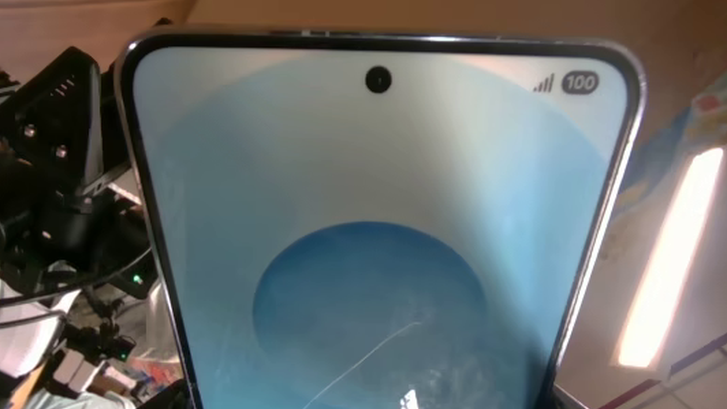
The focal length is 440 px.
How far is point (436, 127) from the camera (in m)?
0.062
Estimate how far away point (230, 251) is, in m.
0.072
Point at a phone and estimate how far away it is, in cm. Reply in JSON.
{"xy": [379, 173], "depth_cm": 6.5}
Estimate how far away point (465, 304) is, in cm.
7.5
